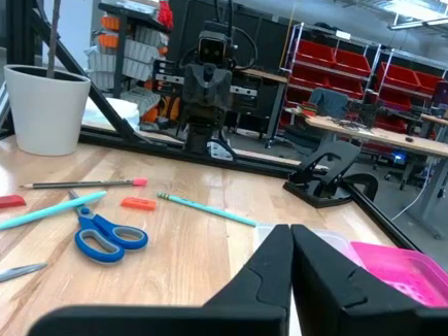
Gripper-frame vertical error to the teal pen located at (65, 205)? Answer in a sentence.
The gripper should go 12.8 cm down.
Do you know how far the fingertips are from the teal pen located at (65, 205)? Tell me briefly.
roughly 41.7 cm
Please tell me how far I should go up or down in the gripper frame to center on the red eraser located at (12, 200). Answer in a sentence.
Move 11.6 cm down.
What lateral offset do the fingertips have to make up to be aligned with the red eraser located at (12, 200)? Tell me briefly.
Something like 32.1 cm to the left.
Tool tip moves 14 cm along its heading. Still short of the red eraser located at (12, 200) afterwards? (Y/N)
Y
